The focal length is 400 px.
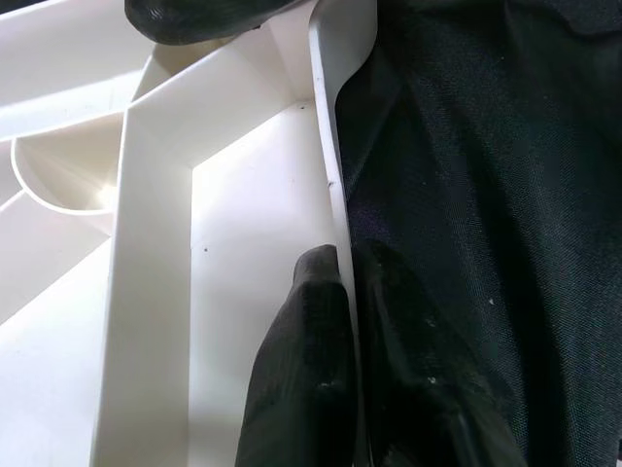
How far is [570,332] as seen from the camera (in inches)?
3.61

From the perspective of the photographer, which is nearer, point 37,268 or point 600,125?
point 600,125

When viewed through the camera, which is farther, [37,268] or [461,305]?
[37,268]

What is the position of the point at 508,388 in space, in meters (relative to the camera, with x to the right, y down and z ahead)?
(0.046, 0.037, 0.093)

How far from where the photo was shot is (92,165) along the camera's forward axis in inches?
5.69

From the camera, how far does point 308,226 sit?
127 millimetres

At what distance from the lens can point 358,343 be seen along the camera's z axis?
2.94 inches

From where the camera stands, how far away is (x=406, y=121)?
0.396 feet

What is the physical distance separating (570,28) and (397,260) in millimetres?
96

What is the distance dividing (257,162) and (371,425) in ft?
0.323

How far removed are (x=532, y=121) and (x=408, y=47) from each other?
4.4 centimetres

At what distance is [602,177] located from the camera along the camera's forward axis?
0.104 metres

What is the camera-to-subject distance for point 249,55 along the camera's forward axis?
114 millimetres

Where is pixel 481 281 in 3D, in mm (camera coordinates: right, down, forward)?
(44, 13, 103)

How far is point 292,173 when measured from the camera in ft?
0.431

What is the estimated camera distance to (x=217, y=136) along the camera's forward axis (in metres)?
0.147

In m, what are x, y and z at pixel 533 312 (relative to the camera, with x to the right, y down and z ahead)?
(0.054, 0.020, 0.096)

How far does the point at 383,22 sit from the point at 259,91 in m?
0.047

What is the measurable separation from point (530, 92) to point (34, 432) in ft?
0.592

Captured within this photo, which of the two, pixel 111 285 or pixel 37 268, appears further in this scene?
pixel 37 268

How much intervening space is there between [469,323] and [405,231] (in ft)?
0.096
